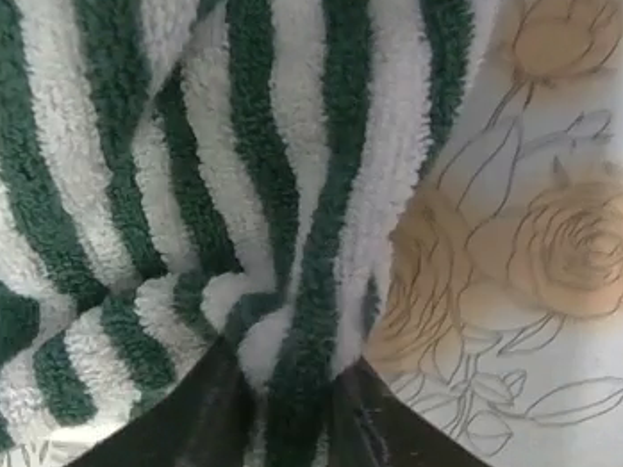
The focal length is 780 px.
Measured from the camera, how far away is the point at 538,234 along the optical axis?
14.6cm

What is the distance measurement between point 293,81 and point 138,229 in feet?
0.135

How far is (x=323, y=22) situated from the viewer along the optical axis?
0.420 ft

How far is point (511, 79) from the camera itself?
0.141m

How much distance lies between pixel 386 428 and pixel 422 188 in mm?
61

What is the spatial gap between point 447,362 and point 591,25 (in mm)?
68

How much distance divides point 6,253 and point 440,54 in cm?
9.1

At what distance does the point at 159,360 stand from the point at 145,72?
5.3 cm

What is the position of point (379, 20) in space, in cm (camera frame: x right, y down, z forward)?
(1.1, -3.4, 12.7)

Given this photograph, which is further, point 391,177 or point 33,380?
point 33,380

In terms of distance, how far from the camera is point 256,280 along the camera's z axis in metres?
0.142

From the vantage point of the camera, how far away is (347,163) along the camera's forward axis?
12.8 cm

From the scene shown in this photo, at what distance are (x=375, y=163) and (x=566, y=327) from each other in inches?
2.13

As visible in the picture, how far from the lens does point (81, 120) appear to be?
0.137m

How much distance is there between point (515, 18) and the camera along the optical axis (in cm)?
13.8

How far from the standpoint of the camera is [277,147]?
135mm

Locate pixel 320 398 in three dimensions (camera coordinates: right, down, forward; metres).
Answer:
(0.001, 0.028, 0.132)

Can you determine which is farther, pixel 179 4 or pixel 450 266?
pixel 450 266

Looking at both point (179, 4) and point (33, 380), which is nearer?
point (179, 4)

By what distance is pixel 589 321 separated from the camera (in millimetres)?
149

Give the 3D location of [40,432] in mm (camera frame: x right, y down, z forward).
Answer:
(-56, 41, 157)
